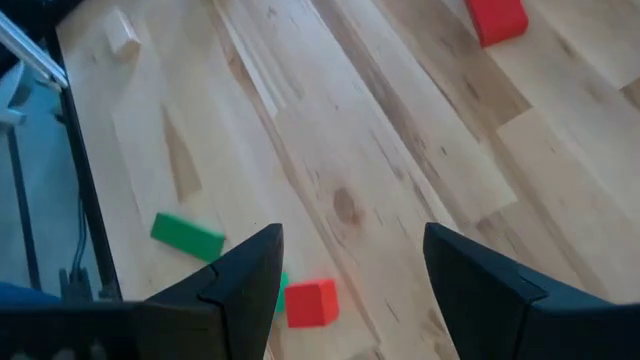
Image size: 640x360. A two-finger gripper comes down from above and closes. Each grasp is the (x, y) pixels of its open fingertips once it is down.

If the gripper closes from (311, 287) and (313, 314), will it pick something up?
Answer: No

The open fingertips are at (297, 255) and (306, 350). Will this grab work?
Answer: Yes

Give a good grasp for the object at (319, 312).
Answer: [[313, 270], [327, 330]]

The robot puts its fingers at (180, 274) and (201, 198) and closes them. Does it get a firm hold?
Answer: Yes

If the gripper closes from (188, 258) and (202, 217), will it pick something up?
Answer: Yes

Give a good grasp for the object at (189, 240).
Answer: [[182, 260], [198, 211]]

